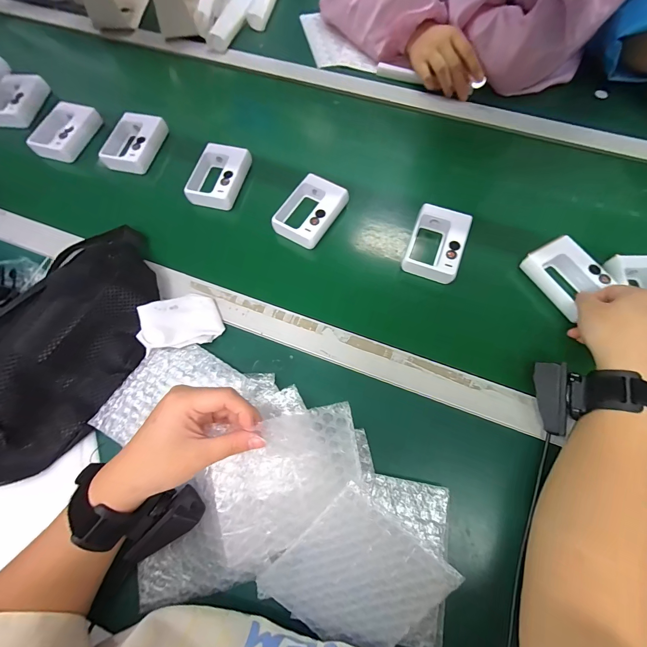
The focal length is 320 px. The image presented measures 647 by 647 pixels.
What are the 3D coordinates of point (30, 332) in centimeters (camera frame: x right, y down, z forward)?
(-28.5, 0.9, 30.7)

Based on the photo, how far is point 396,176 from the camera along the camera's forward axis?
2.616 ft

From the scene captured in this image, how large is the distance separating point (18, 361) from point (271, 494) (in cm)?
27.3

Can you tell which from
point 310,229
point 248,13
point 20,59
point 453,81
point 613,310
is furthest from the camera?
point 20,59

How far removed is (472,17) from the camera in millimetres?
498

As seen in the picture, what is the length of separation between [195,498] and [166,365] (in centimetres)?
14.2

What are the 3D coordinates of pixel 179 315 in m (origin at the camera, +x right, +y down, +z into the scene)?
(-0.165, -0.010, 0.362)

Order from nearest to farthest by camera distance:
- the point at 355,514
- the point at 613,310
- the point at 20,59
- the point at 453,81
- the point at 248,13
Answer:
the point at 355,514
the point at 613,310
the point at 453,81
the point at 248,13
the point at 20,59

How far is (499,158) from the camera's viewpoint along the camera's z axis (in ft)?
1.966

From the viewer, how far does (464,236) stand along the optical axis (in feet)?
1.304

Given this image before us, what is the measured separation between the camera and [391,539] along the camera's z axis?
25.5cm

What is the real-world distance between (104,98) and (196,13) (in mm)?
317

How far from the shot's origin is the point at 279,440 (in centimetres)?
26.2

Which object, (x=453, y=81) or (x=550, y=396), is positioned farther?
(x=453, y=81)

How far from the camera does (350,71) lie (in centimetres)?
55.3

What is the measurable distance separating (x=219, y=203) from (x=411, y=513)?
43.3 cm

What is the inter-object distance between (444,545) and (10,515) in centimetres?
43.5

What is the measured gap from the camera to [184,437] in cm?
23.7

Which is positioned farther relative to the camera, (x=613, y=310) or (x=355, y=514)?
(x=613, y=310)

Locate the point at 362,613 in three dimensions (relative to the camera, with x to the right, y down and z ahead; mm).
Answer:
(33, 241, 263)

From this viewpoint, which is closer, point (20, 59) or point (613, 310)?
point (613, 310)

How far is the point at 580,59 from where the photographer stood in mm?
506

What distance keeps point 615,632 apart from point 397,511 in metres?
0.155
